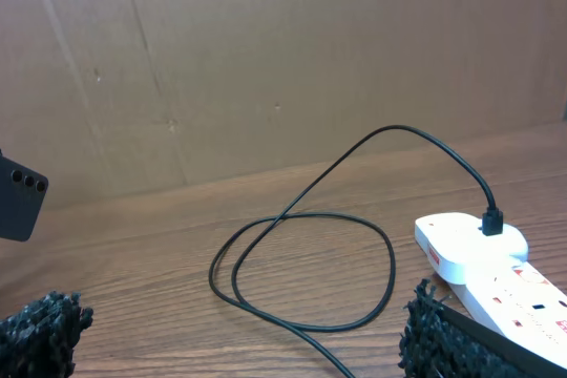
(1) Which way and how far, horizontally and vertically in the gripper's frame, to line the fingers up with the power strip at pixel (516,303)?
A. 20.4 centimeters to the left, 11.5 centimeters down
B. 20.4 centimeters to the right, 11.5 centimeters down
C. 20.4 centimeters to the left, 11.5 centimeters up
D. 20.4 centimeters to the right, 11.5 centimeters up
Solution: B. 20.4 centimeters to the right, 11.5 centimeters down
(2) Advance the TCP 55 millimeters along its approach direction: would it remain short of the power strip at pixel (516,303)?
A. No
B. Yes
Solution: B. Yes
